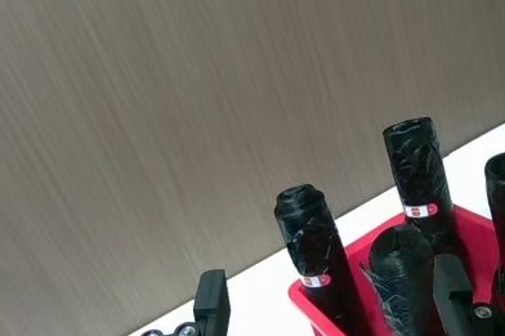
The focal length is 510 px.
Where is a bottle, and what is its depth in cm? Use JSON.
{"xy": [303, 215], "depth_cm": 38.5}
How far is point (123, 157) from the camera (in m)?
0.52
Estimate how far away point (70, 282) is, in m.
0.52
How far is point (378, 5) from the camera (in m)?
0.62
